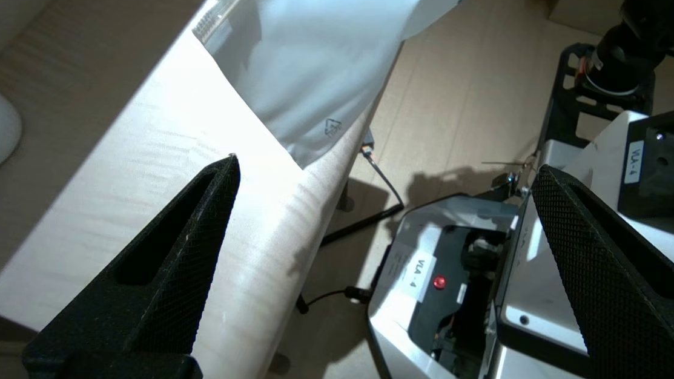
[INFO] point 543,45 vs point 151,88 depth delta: 102cm
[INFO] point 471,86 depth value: 133cm
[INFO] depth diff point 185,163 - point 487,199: -55cm
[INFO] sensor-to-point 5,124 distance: 35cm
